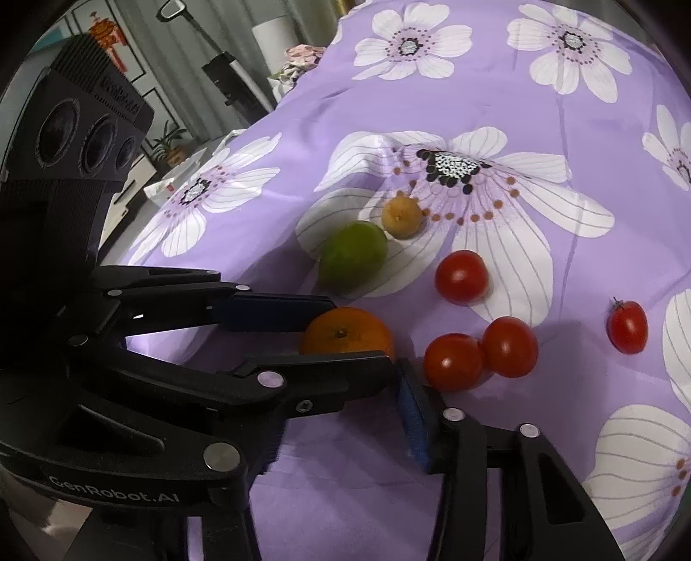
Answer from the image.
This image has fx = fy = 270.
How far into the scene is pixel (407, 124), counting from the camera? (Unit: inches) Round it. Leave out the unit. 10
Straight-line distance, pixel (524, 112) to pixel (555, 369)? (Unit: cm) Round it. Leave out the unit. 32
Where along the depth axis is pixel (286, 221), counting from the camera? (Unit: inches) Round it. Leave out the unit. 7
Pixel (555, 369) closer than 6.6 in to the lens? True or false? True.
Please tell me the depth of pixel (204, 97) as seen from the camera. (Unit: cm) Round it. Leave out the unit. 131
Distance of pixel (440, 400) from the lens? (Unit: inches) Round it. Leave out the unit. 3
